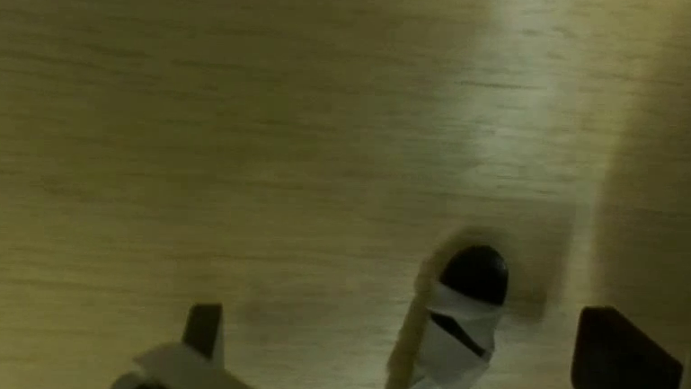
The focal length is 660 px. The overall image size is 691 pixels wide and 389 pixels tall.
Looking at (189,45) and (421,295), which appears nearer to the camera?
(189,45)

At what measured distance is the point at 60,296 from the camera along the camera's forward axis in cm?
16.1

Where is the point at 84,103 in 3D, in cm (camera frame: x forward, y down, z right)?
(15.2, -2.2, -6.2)

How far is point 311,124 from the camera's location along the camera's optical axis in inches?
6.33

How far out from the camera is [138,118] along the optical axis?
0.507 ft

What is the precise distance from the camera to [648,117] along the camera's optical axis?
0.17 meters

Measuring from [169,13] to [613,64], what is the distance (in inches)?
4.18

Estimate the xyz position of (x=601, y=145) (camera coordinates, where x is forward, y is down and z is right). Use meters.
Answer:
(0.173, -0.012, 0.063)

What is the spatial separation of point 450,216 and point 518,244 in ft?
0.07

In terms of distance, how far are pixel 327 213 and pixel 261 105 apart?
0.03m

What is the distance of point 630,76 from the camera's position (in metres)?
0.17

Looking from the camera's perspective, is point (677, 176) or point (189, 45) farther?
point (677, 176)

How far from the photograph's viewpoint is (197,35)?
0.500 ft

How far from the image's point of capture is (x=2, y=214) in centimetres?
15.5

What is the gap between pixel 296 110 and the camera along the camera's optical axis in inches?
6.28

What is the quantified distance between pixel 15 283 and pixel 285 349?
0.07 meters

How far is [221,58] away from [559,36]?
80mm

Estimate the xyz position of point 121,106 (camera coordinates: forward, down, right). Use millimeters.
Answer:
(153, -21, -53)

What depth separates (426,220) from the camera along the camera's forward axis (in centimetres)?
17.1
